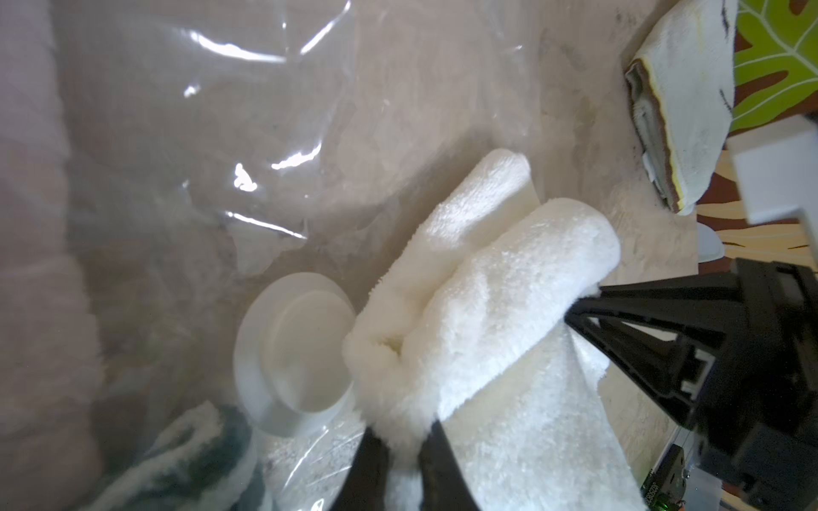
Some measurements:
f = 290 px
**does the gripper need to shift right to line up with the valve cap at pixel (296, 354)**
Nope.

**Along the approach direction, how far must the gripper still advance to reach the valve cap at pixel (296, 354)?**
Approx. 3 centimeters.

